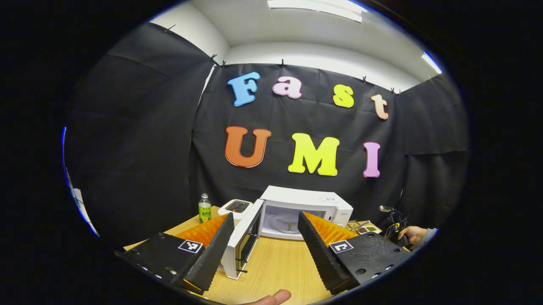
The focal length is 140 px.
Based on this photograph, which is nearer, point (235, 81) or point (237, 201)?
point (237, 201)

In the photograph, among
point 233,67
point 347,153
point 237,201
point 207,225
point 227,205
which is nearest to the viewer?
point 207,225

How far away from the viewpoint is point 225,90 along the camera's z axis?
920mm

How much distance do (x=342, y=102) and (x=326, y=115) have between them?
0.22 meters

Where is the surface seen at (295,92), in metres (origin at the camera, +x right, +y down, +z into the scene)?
(0.198, -0.537, 0.909)

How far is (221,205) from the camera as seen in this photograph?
2.818 feet

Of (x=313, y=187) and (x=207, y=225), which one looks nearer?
(x=207, y=225)

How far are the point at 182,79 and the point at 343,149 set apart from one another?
1262 millimetres

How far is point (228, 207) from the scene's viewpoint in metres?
0.54

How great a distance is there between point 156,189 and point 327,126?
1242 mm

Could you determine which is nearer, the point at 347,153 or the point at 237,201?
the point at 237,201

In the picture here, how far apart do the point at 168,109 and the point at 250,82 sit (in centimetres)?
64.9

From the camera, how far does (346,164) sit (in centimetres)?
82.4

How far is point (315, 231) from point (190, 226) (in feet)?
2.19

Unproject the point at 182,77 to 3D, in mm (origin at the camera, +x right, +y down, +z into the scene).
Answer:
(-611, -616, 648)

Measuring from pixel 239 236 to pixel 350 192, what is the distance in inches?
33.00

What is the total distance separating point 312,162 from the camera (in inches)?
33.72

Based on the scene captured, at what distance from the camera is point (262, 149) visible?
0.88m

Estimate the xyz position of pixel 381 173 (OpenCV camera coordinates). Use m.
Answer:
(0.846, 0.161, 0.764)

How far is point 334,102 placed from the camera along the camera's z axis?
0.87 meters

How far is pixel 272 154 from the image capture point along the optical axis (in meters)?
0.88

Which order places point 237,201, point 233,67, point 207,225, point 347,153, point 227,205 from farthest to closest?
point 233,67
point 347,153
point 237,201
point 227,205
point 207,225

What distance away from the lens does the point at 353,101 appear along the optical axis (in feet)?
2.83
